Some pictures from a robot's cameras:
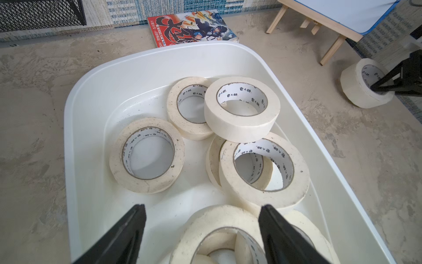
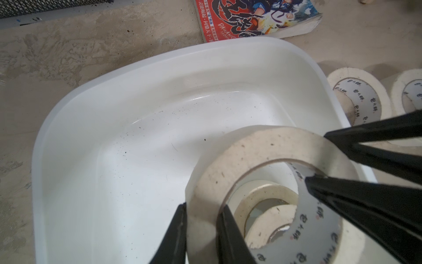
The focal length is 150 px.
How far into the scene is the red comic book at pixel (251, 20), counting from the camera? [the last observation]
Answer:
approx. 253 mm
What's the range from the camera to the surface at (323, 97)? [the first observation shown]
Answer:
approx. 382 mm
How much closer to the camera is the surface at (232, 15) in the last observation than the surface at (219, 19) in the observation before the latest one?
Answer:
153 mm
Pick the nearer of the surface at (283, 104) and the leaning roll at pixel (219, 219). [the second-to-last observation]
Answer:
the leaning roll at pixel (219, 219)
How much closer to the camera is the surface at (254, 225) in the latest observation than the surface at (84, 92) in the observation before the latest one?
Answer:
44 mm
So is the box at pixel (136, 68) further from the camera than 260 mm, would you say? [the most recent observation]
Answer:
no
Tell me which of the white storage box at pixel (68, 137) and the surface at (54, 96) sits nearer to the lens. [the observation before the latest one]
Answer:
the white storage box at pixel (68, 137)
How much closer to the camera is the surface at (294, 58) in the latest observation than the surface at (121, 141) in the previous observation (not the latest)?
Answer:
56 mm
